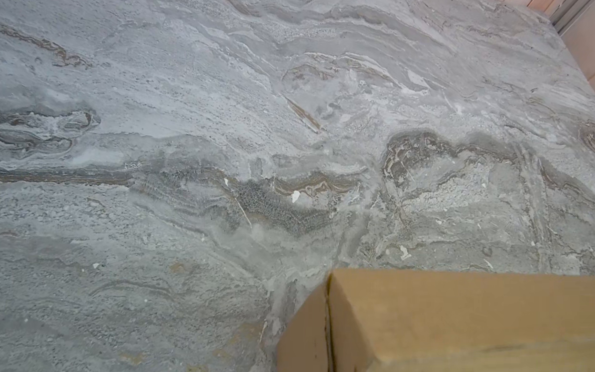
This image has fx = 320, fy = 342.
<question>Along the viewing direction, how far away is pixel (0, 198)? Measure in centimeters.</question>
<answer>Approx. 25.6 cm</answer>
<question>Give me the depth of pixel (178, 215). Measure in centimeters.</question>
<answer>Approx. 27.5 cm</answer>
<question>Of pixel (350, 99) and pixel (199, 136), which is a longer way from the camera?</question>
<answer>Pixel (350, 99)</answer>
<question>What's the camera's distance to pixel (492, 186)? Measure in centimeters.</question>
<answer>Approx. 37.2 cm</answer>
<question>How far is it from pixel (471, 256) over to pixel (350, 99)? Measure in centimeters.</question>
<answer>Approx. 21.6 cm</answer>
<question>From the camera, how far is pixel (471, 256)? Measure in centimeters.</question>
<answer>Approx. 31.5 cm</answer>
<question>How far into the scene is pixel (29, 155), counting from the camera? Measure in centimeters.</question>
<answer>Approx. 27.6 cm</answer>
